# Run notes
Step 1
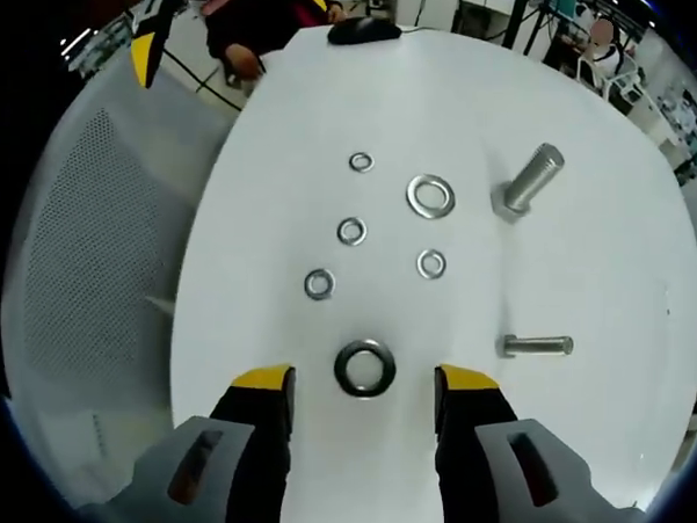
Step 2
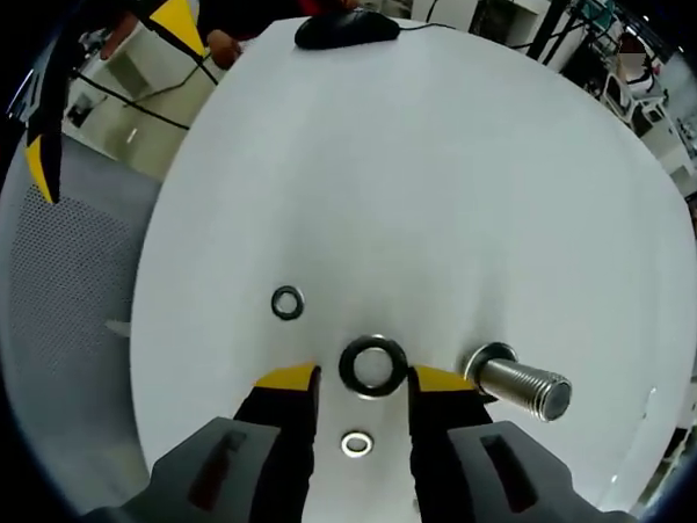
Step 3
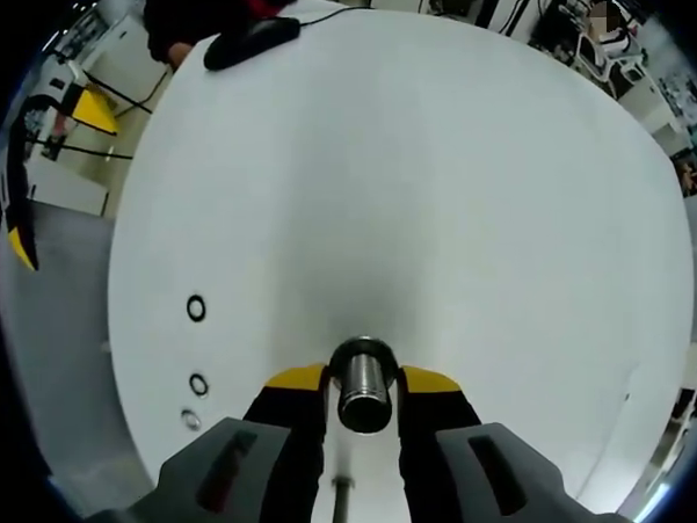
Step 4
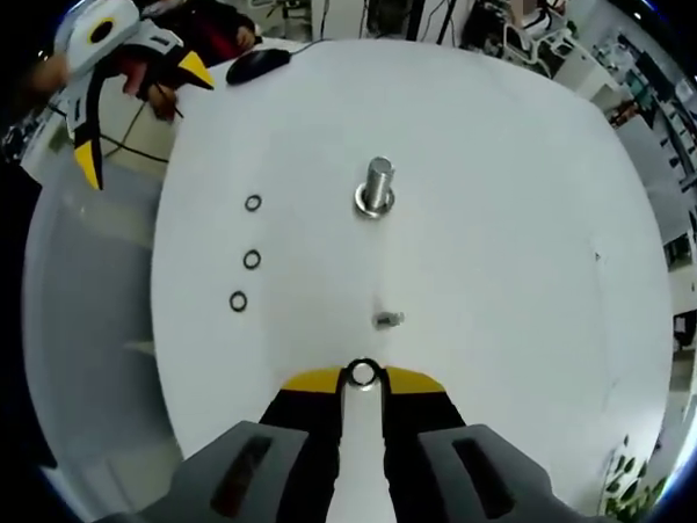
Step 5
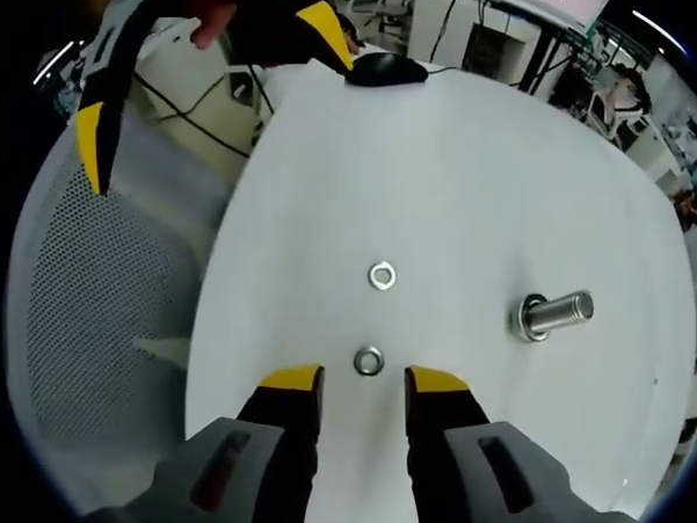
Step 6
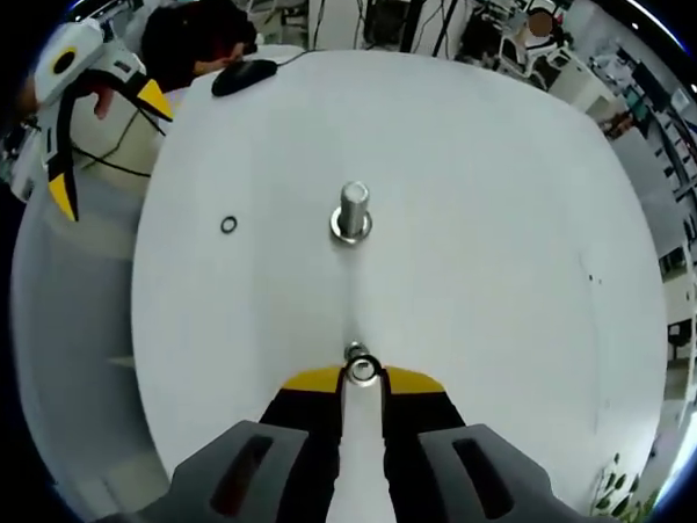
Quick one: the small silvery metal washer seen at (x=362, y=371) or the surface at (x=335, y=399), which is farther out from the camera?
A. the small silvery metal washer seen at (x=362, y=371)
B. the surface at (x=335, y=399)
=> A. the small silvery metal washer seen at (x=362, y=371)
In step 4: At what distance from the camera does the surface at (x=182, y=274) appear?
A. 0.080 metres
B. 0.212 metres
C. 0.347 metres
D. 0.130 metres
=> B. 0.212 metres
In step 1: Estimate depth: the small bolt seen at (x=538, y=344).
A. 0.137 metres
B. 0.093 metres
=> B. 0.093 metres
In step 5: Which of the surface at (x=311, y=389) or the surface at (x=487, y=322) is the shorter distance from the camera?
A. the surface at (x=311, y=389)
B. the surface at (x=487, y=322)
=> A. the surface at (x=311, y=389)
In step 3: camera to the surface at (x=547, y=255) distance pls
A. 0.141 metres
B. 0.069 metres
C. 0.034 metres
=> A. 0.141 metres
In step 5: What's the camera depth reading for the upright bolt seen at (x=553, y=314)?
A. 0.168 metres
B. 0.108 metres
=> B. 0.108 metres
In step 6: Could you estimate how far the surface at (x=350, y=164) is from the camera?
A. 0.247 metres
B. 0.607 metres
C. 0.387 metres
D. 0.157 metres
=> A. 0.247 metres
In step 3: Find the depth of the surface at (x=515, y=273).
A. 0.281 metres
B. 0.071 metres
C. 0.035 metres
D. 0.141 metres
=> D. 0.141 metres
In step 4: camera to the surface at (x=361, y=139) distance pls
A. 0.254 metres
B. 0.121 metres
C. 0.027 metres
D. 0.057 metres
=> A. 0.254 metres
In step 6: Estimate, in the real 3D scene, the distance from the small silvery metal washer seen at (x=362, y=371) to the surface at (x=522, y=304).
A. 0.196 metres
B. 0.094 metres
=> A. 0.196 metres
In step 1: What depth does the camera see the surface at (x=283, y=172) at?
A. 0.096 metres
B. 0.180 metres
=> B. 0.180 metres
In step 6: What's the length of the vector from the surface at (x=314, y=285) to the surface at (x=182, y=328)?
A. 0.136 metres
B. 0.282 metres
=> A. 0.136 metres
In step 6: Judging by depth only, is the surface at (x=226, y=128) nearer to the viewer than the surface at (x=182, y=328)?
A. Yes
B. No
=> B. No
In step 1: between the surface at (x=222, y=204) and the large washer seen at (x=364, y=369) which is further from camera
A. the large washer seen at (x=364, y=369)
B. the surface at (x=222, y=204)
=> B. the surface at (x=222, y=204)
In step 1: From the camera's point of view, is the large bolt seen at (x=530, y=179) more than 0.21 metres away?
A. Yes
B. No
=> B. No
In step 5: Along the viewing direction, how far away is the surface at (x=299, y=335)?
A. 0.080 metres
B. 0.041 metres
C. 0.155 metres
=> C. 0.155 metres
